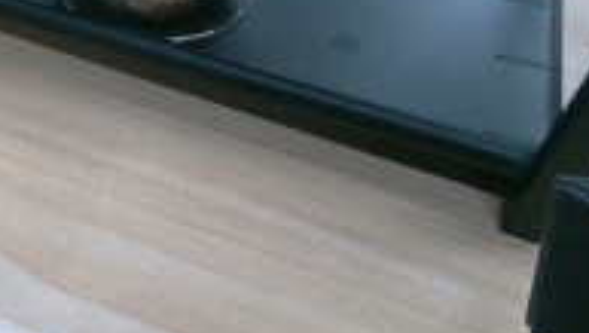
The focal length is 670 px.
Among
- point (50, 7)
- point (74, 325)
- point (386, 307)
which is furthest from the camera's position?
point (50, 7)

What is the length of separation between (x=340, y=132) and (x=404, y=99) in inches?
0.79

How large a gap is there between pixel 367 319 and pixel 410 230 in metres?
0.03

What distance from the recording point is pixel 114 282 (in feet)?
0.47

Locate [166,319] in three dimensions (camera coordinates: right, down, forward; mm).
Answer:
(-28, 33, 141)

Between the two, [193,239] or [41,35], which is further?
[41,35]

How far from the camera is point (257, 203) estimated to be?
17.0 cm

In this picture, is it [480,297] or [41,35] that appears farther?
[41,35]

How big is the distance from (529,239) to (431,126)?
3.7 cm

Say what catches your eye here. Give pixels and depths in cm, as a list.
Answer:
- matt black metal rack (422, 16): 22.8 cm

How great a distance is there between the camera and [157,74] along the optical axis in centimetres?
19.4

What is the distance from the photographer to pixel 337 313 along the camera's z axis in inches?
5.98

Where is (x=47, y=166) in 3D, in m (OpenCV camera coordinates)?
(-0.064, 0.000, 0.163)

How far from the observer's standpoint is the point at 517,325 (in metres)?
0.16

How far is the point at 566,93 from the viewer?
0.764 ft

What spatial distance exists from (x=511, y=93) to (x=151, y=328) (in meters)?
0.12

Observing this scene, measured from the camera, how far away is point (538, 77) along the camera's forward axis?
0.21 meters

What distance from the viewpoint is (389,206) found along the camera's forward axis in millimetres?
179
